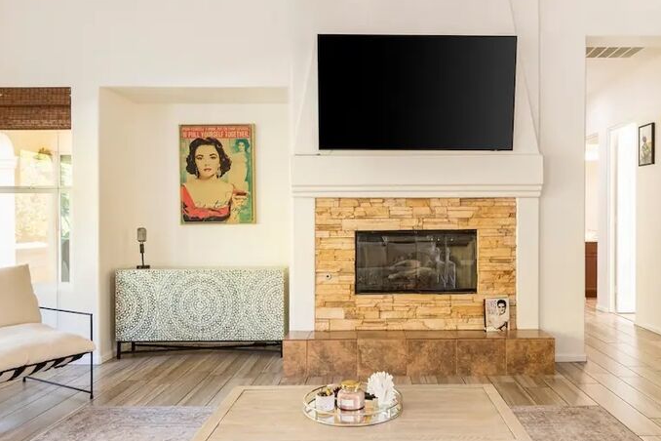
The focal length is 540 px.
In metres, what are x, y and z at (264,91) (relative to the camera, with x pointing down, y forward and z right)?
(-1.09, 4.64, -0.54)

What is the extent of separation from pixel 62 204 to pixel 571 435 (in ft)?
13.6

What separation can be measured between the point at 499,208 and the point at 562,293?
0.87 m

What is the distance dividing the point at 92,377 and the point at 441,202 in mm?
2773

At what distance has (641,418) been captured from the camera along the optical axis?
10.00 feet

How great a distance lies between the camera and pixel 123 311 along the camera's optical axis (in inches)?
186

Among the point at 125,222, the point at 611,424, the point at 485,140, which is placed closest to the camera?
the point at 611,424

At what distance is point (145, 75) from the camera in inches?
180

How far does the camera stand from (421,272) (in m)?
4.39

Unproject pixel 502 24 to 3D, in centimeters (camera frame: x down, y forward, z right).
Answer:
(-155, 424, 137)

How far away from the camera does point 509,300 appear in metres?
4.26

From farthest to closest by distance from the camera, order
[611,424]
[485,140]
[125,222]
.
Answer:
1. [125,222]
2. [485,140]
3. [611,424]

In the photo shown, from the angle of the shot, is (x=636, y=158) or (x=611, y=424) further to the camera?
(x=636, y=158)

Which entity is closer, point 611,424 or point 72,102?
point 611,424

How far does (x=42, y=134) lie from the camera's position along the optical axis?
468 cm

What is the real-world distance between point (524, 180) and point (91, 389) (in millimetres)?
3419

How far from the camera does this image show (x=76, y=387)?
3.88 metres

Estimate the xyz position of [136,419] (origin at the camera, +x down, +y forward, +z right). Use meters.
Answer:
(1.15, 3.25, -1.11)

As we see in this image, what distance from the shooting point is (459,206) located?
430cm

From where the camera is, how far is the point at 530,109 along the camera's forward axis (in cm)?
425

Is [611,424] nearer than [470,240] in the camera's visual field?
Yes

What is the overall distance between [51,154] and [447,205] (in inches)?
129

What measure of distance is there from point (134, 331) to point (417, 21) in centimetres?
346
